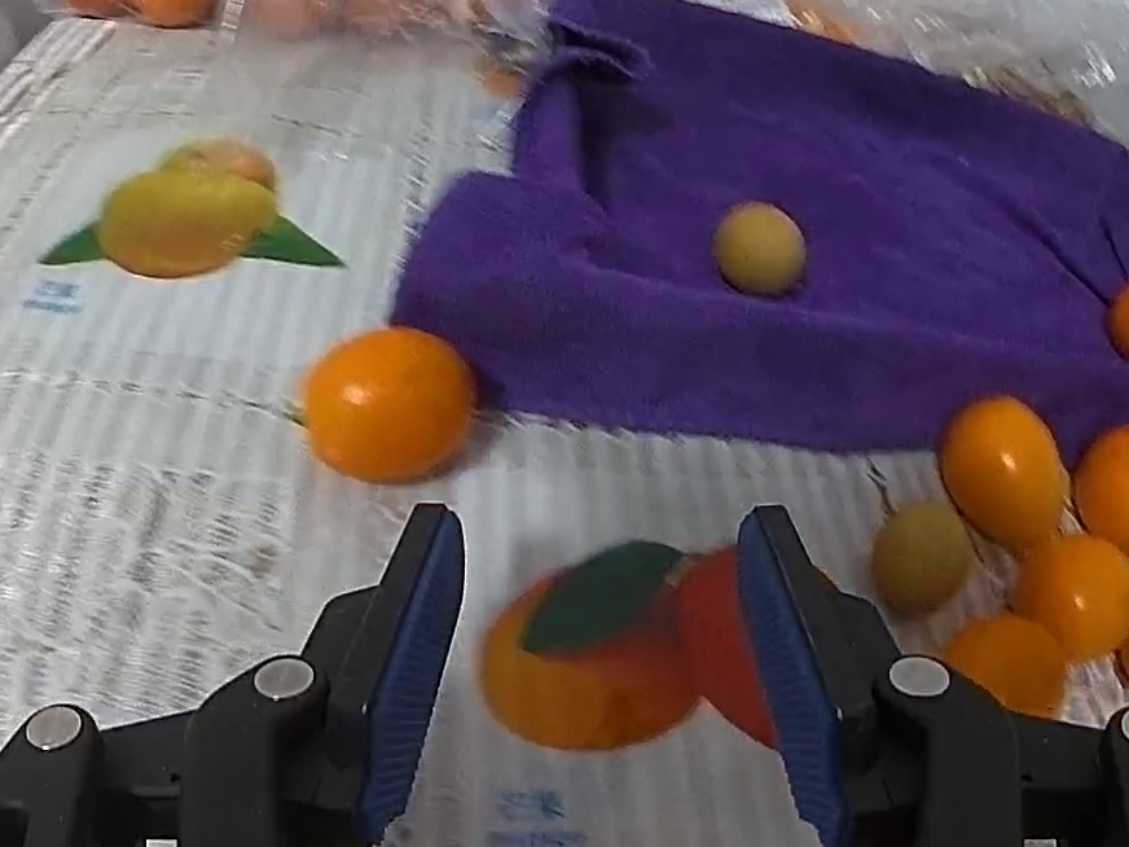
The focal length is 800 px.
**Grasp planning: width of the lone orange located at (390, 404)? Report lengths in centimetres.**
3.8

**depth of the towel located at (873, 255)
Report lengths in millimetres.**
271

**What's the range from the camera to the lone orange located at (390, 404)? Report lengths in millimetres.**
153

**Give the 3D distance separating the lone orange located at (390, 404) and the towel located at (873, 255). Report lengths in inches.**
7.3

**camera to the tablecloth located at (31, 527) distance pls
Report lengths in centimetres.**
13.1

